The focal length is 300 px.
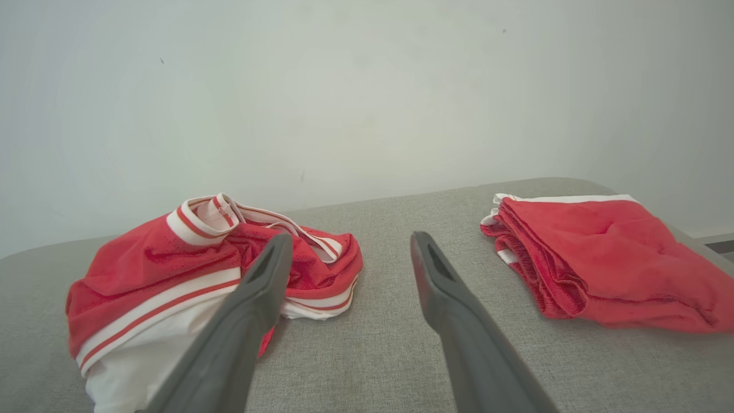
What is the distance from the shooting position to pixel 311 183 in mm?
604

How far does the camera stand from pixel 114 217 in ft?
2.074

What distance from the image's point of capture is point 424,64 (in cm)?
51.6

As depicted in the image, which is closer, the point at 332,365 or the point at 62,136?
the point at 332,365

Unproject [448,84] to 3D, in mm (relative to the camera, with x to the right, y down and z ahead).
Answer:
(139, -209, 528)

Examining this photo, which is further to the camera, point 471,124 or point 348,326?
point 471,124

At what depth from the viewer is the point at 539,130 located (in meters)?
0.558

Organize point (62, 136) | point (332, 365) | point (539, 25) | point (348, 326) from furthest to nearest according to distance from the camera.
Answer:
1. point (62, 136)
2. point (539, 25)
3. point (348, 326)
4. point (332, 365)

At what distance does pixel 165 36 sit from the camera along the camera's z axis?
19.51 inches

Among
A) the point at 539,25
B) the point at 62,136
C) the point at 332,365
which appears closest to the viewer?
the point at 332,365

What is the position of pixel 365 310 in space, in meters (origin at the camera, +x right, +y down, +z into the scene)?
(-0.001, 0.089, 0.246)

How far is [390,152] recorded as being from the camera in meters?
0.578

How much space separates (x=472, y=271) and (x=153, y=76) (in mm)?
605

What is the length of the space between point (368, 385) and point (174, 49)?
0.590 m

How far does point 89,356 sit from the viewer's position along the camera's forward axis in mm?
178

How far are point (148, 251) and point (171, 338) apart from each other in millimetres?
61

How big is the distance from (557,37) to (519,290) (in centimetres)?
45.9

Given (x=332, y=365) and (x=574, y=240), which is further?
(x=574, y=240)

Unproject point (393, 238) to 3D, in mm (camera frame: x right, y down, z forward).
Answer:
(31, 37, 340)

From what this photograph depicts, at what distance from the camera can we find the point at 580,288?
19.5 centimetres

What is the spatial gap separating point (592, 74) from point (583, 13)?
98 millimetres

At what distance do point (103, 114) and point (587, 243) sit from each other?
30.05 inches

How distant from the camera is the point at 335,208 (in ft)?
1.459
